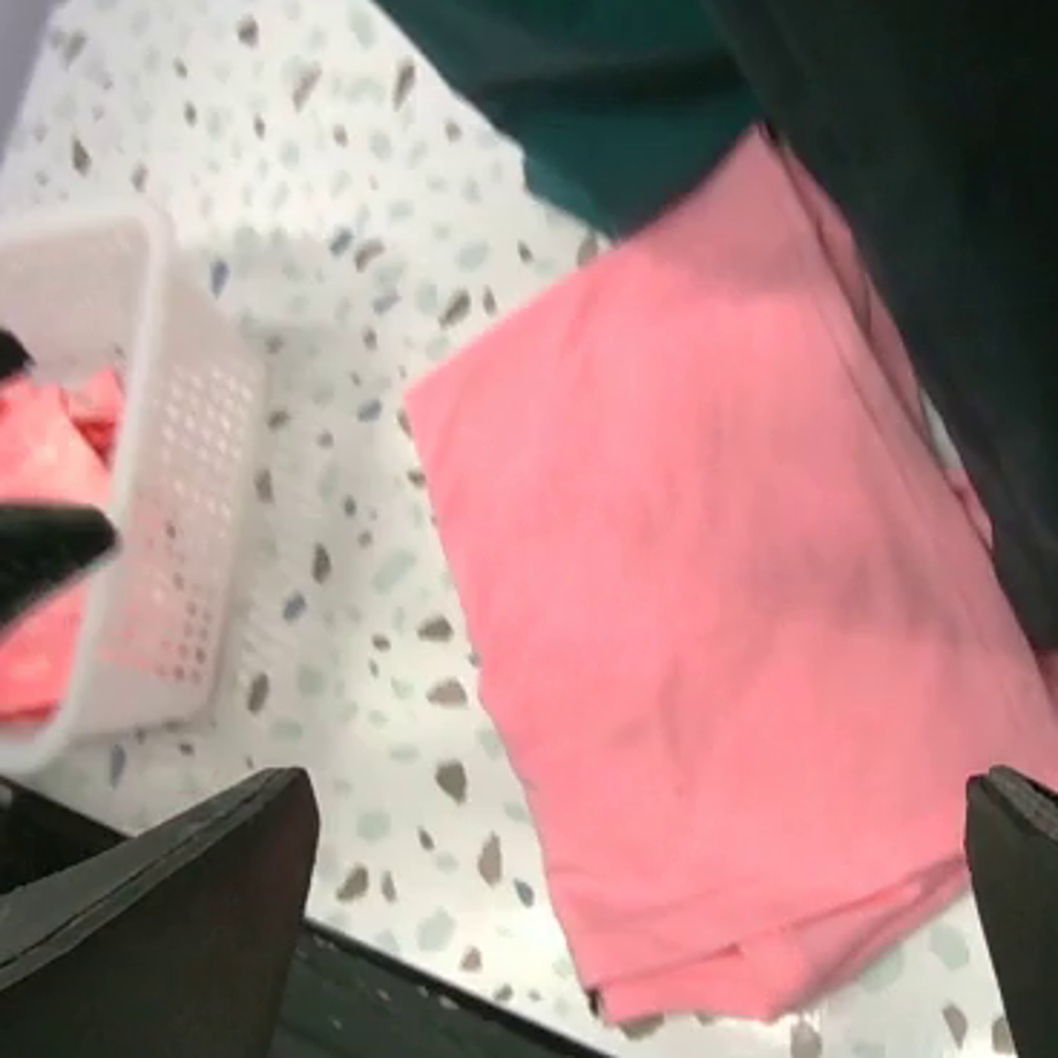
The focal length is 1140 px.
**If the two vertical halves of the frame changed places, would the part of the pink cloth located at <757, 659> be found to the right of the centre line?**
No

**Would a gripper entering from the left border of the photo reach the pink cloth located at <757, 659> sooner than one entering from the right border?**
No

